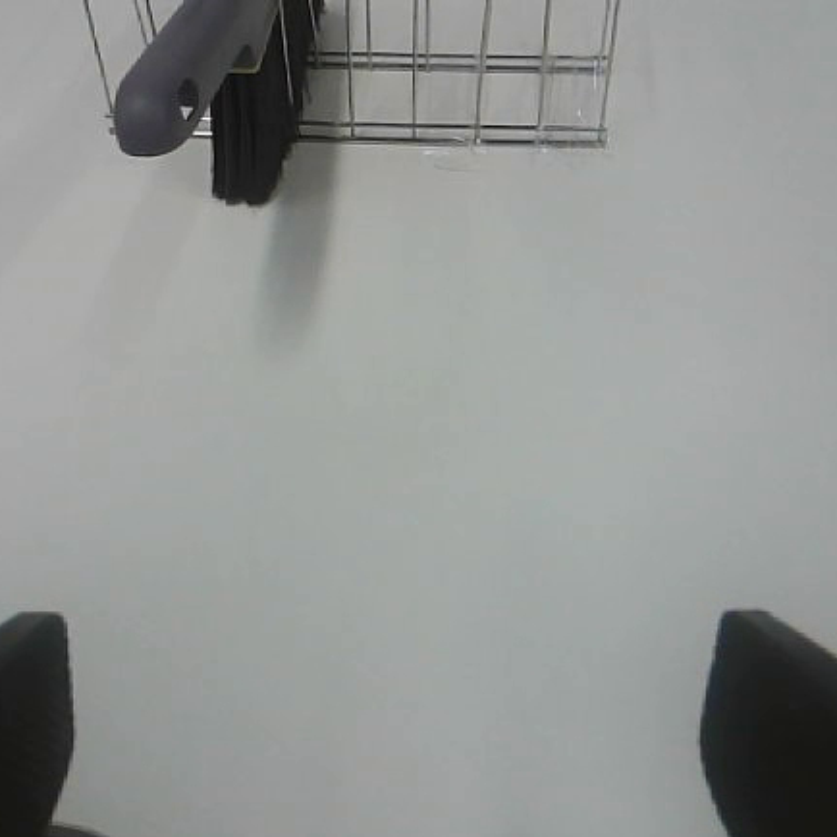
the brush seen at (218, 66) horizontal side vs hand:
left
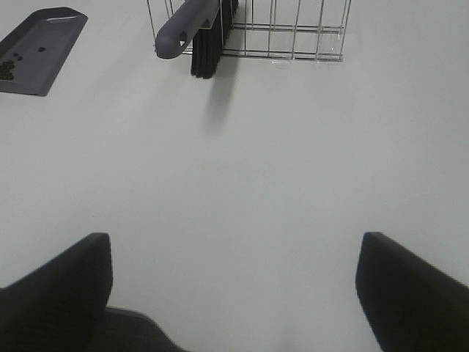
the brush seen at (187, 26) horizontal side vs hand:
left
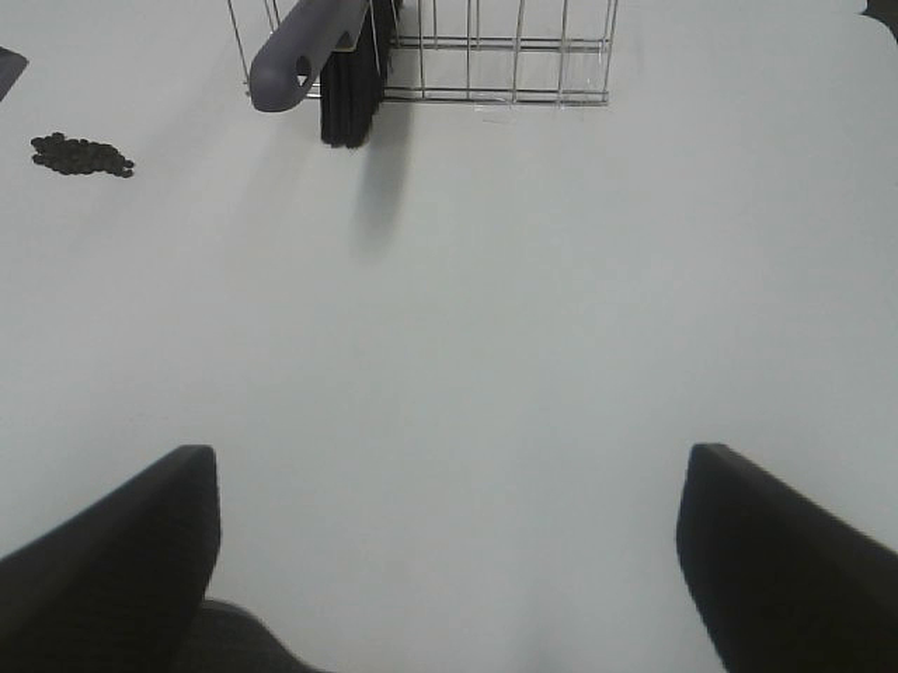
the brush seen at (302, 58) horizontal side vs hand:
left
